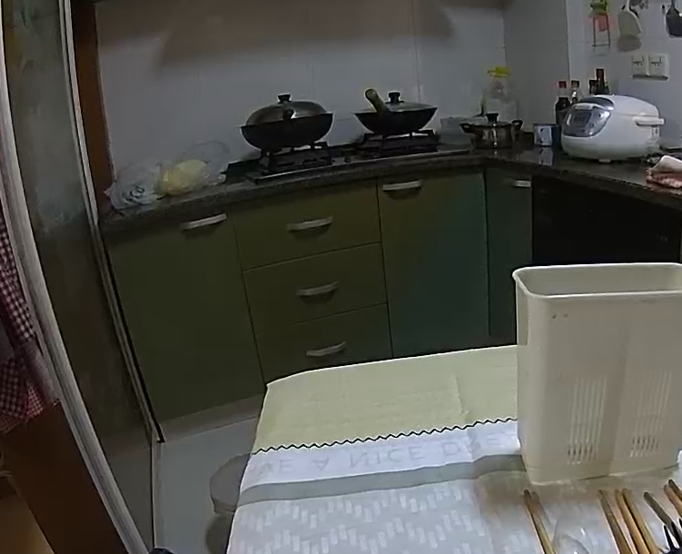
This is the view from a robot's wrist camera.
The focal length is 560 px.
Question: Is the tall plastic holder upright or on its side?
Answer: The tall plastic holder is standing upright.

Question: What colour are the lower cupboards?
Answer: The lower cupboards are green.

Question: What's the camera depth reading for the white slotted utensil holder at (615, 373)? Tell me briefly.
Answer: Roughly 0.35 meters from the viewpoint.

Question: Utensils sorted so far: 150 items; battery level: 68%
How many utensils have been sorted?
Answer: 150 items

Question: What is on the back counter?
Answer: There are two lidded pans on a stove, a small metal pot, a rice cooker, some bottles and plastic bags.

